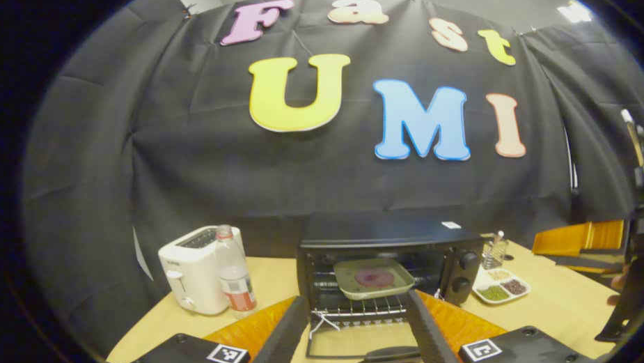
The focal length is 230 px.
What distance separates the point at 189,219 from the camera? 70.2 centimeters
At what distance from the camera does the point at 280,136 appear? 68.4 centimeters
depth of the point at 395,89 68.3 centimeters
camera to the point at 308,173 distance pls 69.4 centimeters
